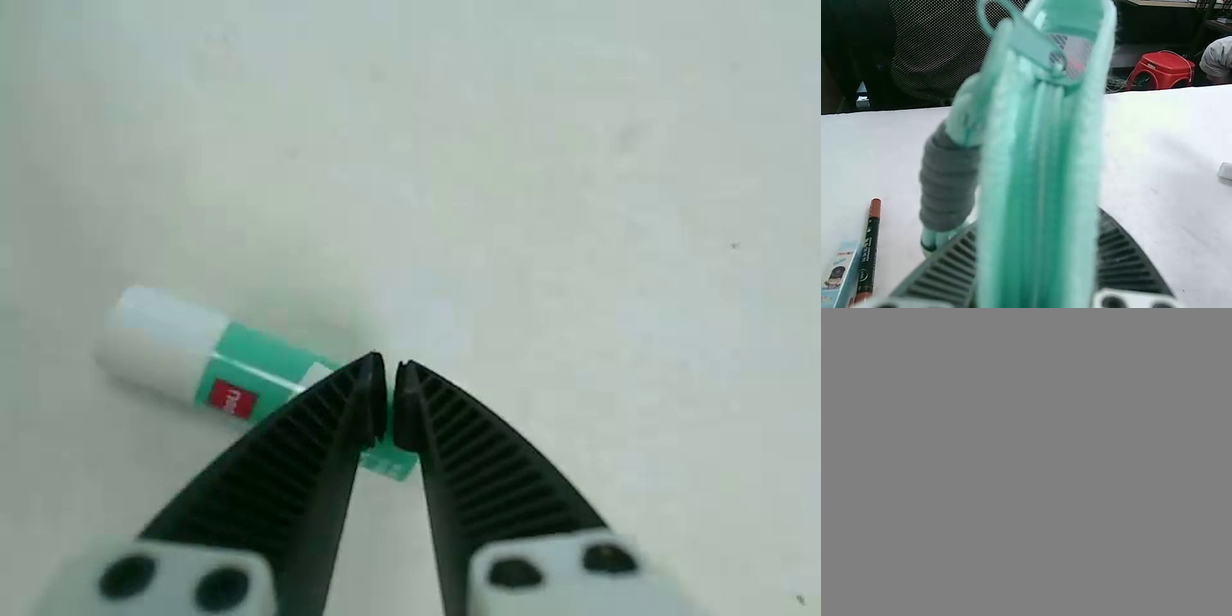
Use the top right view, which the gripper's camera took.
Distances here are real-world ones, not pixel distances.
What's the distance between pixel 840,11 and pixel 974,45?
around 24.2 centimetres

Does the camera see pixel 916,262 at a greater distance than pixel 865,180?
no

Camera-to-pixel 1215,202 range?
around 34.4 centimetres

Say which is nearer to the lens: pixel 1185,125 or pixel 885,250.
pixel 885,250

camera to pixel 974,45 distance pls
around 59.6 centimetres

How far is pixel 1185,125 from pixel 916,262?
around 45.0 centimetres

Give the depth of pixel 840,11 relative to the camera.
around 51.6 centimetres

